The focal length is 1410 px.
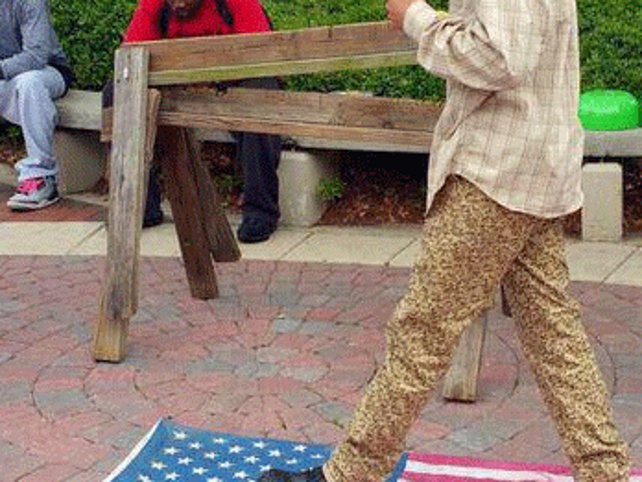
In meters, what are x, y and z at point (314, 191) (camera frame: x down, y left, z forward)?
(-0.24, 0.03, 6.84)

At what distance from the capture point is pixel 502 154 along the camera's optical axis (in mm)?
3337

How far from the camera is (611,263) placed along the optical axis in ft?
19.8

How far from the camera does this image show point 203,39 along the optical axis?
4837mm

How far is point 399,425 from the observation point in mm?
3536

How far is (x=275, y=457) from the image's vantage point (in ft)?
13.9

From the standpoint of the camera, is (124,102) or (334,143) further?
(334,143)

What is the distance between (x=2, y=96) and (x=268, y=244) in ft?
6.13

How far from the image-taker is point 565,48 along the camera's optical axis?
3316mm

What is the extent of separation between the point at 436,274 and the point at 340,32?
4.46 ft

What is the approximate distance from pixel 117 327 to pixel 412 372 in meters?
1.81

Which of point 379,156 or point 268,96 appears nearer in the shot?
point 268,96

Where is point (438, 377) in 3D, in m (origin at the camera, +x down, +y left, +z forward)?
(0.34, -0.29, 3.55)

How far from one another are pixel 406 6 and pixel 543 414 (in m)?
1.68

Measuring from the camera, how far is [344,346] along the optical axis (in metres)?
5.19

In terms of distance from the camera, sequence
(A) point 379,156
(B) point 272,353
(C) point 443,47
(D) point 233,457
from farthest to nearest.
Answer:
(A) point 379,156
(B) point 272,353
(D) point 233,457
(C) point 443,47

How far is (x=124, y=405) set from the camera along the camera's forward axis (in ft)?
15.4

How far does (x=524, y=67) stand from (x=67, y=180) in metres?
4.87

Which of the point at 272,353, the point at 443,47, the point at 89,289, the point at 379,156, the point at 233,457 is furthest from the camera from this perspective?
the point at 379,156

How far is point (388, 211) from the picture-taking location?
6.93m

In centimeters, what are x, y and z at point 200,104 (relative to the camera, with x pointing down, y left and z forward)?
(-49, 43, 502)

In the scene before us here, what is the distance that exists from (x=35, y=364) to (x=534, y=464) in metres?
1.93

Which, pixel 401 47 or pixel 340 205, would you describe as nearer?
pixel 401 47
